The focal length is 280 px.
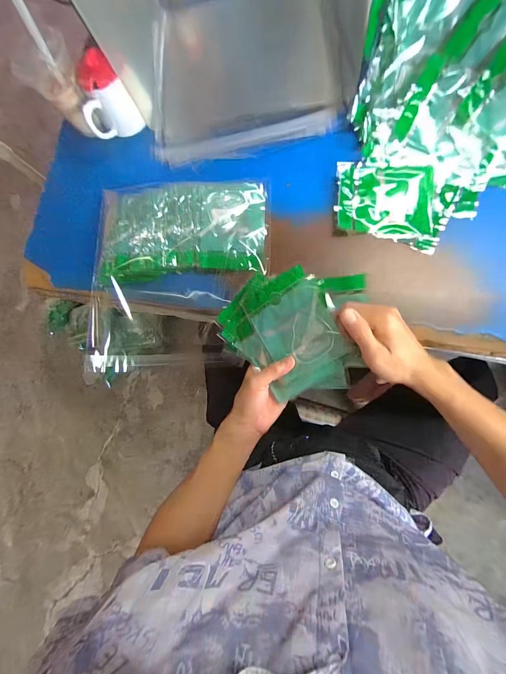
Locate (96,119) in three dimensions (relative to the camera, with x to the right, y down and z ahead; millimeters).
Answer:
(-280, -388, 499)

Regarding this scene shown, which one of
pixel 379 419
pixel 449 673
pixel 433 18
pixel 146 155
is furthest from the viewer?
pixel 379 419

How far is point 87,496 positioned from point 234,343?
1.277m

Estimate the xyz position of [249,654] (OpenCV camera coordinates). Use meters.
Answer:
(-0.003, 0.231, 0.203)

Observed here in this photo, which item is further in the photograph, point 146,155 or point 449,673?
point 146,155

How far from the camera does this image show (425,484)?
1.700 ft

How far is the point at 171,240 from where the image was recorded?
44.7cm

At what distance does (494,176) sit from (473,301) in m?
0.183

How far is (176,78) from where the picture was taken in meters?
0.661

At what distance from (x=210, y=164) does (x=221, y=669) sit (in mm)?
609

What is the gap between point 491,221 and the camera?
38.8 cm

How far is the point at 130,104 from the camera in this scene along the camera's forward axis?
0.456 meters

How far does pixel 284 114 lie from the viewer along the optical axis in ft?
1.653

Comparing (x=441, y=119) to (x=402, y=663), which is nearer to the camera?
(x=402, y=663)

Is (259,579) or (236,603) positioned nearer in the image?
(236,603)

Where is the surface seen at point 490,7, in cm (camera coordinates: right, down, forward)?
(29.3, -40.6, 34.5)

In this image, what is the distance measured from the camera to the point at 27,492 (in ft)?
4.217

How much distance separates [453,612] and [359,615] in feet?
0.283

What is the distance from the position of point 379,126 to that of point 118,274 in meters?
0.462

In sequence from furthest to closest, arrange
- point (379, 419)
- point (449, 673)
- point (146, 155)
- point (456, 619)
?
1. point (379, 419)
2. point (146, 155)
3. point (456, 619)
4. point (449, 673)

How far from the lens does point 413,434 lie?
0.567 m

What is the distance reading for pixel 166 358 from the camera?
1.216m

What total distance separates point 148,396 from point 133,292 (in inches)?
34.76
